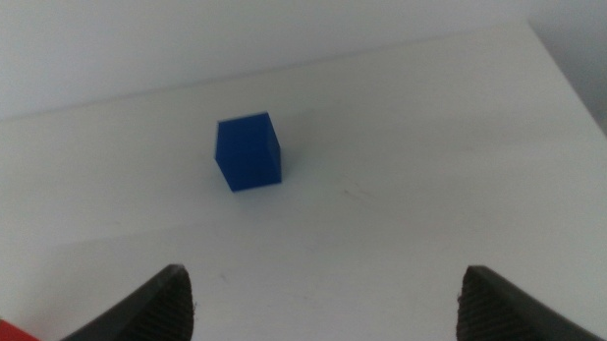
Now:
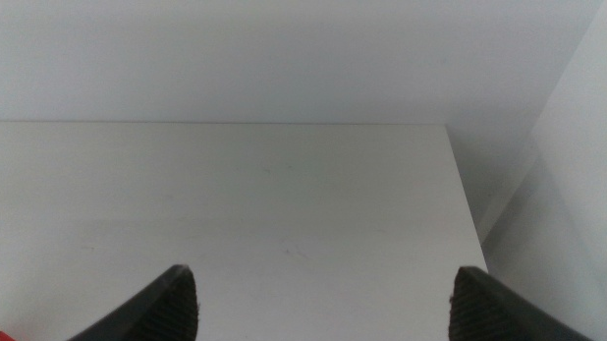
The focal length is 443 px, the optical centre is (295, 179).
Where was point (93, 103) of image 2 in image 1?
[109, 72]
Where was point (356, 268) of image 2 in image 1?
[441, 192]
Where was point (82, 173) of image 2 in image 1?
[103, 145]
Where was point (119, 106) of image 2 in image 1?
[136, 70]
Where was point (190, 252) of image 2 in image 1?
[226, 205]
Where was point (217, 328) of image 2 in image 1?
[268, 287]
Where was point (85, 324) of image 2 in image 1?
[109, 302]
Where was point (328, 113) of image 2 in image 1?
[374, 30]
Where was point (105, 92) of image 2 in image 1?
[118, 55]
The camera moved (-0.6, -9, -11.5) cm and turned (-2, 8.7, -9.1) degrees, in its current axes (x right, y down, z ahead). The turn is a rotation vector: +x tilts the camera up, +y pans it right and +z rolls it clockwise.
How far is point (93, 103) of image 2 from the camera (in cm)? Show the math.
Match in image 1: (109, 72)
Lens distortion: small
Corrected for the turn = (109, 72) rotated by (2, -8.7, 9.1) degrees = (45, 10)
Parallax in y = 10 - 103 = -93 px
Pixels from centre = 10 - 179 = -169 px
Depth = (focal length * move down - pixels from centre * move ahead) / parallax = (443 * (-9) - (-169) * (-11.5)) / (-93) = (-3987 - 1943.5) / (-93) = -5930.5 / (-93) = 63.8 cm
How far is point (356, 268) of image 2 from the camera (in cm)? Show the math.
Match in image 1: (441, 192)
Lens distortion: small
Corrected for the turn = (441, 192) rotated by (2, -8.7, 9.1) degrees = (367, 193)
Parallax in y = 193 - 268 = -75 px
Pixels from centre = 193 - 179 = 14 px
Depth = (focal length * move down - pixels from centre * move ahead) / parallax = (443 * (-9) - 14 * (-11.5)) / (-75) = (-3987 - (-161)) / (-75) = -3826 / (-75) = 51.0 cm
